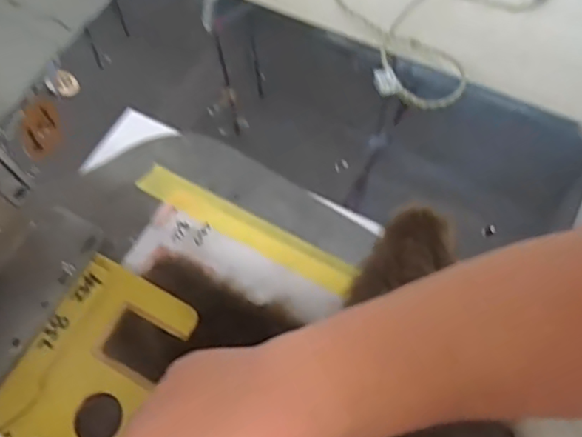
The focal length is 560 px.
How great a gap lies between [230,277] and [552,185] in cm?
25.1

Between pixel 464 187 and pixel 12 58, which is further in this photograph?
pixel 12 58

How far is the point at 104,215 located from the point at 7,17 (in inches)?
10.27

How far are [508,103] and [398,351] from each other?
0.895ft

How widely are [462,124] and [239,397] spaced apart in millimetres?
293

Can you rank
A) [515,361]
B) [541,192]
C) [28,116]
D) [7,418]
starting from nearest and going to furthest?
[515,361] → [7,418] → [541,192] → [28,116]

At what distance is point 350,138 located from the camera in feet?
1.512

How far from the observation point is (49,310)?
0.384 metres

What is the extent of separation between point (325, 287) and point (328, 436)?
0.148 metres

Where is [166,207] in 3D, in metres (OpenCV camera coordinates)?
(-0.098, -0.009, 0.433)

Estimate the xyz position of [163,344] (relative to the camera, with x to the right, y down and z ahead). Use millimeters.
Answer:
(-88, 86, 380)

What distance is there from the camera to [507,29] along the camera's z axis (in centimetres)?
50.7

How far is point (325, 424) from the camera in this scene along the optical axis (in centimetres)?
26.0

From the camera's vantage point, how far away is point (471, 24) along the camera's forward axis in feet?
1.697

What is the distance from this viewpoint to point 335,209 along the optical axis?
42.4 centimetres

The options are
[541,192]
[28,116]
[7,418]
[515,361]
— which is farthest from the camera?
[28,116]

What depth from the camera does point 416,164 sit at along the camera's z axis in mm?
439

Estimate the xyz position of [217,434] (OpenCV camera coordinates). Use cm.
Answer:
(-3.4, 9.9, 25.7)

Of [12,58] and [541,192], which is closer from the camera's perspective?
[541,192]

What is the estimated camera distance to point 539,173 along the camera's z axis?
1.405 feet

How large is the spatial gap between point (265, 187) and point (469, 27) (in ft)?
0.828

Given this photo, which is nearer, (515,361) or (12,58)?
(515,361)

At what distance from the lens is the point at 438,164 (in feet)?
1.431
